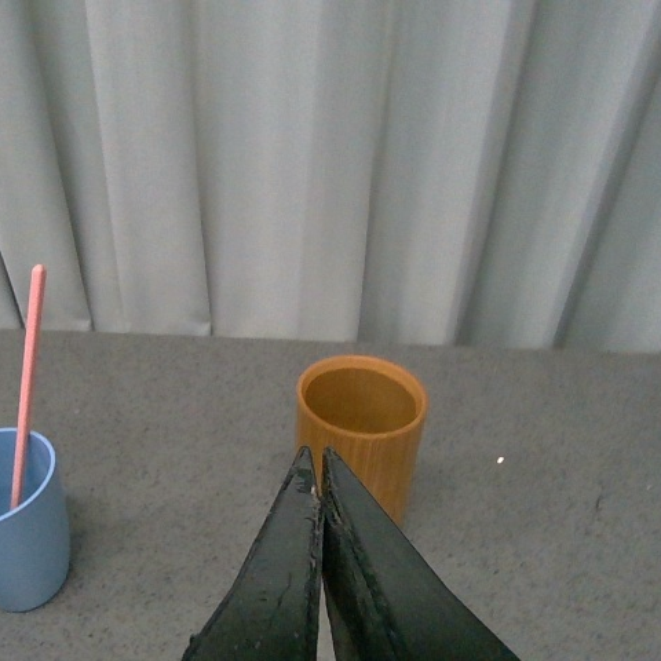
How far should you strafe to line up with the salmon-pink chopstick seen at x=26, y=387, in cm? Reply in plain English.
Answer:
The sideways correction needed to align the end effector with the salmon-pink chopstick seen at x=26, y=387 is 13.2 cm left.
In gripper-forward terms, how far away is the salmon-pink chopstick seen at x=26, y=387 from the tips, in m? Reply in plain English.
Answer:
Looking down the gripper's axis, the fingertips are behind the salmon-pink chopstick seen at x=26, y=387 by 0.164 m.
